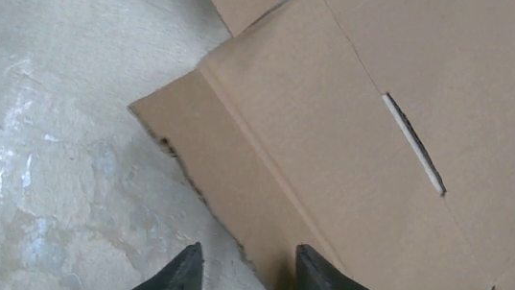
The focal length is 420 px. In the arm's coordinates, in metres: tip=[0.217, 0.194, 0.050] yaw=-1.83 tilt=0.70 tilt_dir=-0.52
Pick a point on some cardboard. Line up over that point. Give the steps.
Cardboard: pixel (488, 25)
Going straight down, the gripper lands at: (231, 210)
Offset right in the picture: about 0.128 m
Offset up in the picture: about 0.086 m
Picture right, in the arm's axes = (cos(yaw), sin(yaw)) = (cos(-1.83), sin(-1.83)) = (-0.256, -0.967)
Picture up, in the arm's axes = (-sin(yaw), cos(yaw)) = (0.967, -0.256)
Move = offset right * picture right + offset up * picture up = 0.128 * (-0.256, -0.967) + 0.086 * (0.967, -0.256) = (0.050, -0.146) m
Goal = tip + move = (0.217, 0.194) + (0.050, -0.146) = (0.267, 0.048) m
Distance to move = sqrt(0.050^2 + (-0.146)^2) = 0.154 m
Lined up to begin with (within 0.02 m)? 0.154 >= 0.02, so no
